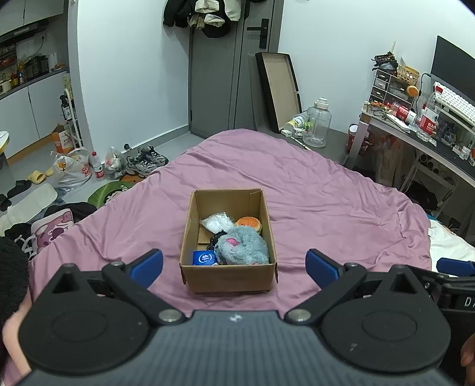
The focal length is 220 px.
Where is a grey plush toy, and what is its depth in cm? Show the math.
Location: (243, 246)
Opposite edges: (215, 245), (267, 245)
Size in the image = 267 - 215 = 52 px
Actual size ≈ 8.9 cm
Depth = focal length * actual size / size in the image = 220 * 8.9 / 52 = 37.7 cm
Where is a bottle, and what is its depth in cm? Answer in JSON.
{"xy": [96, 164], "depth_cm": 127.0}
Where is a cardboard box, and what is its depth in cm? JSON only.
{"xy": [238, 202], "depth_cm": 49.7}
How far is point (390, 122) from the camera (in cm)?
62.7
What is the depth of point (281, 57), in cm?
105.2
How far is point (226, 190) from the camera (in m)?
0.48
